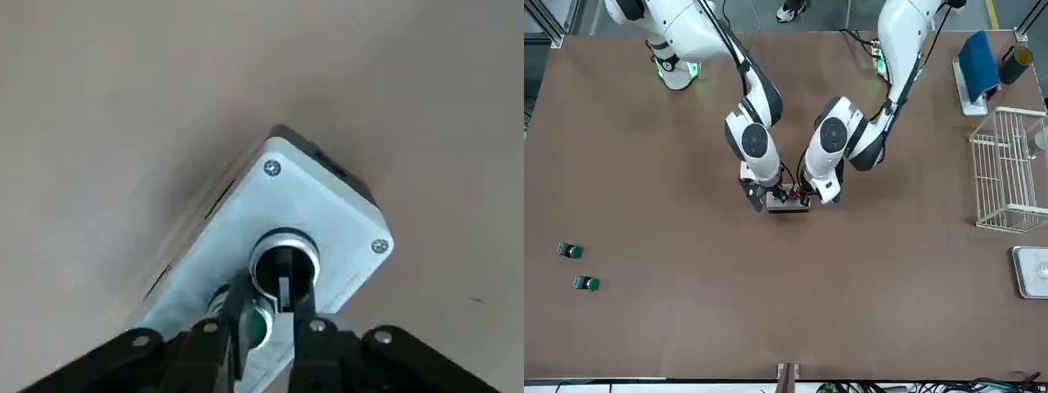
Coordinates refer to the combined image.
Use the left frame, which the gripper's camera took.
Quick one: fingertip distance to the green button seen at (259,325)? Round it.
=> I'd put it at 2 centimeters.
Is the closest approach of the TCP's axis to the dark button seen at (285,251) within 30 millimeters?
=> Yes.
